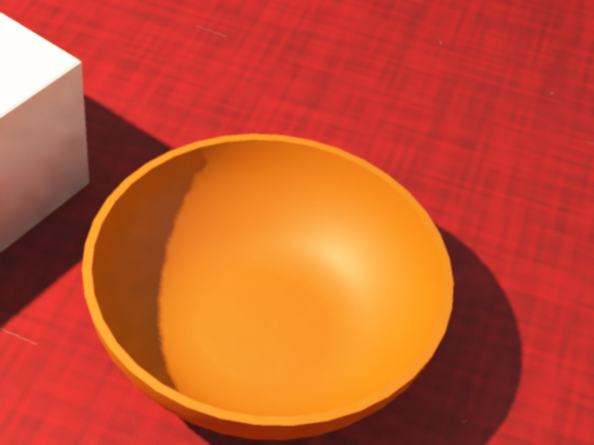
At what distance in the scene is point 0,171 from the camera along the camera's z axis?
1.244 feet

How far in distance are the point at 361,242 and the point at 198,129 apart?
0.321 ft

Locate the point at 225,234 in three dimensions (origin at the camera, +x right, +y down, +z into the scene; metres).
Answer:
(-0.028, 0.004, 0.412)

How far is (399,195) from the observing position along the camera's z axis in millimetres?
393

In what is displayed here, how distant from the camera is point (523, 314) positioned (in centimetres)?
41.2

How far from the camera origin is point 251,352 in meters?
0.383

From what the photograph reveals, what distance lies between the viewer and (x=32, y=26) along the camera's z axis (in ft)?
1.621

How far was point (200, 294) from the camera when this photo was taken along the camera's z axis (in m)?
0.398

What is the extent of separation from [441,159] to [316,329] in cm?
11.1

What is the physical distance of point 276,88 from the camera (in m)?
0.483

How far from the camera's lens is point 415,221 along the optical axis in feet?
1.277

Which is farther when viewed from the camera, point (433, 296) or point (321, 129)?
point (321, 129)

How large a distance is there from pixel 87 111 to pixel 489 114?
0.178m

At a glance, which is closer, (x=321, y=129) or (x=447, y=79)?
(x=321, y=129)

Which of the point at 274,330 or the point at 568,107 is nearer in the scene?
the point at 274,330

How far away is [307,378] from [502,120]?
0.171m

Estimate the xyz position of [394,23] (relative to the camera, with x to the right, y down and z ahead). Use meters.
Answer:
(0.047, -0.097, 0.522)
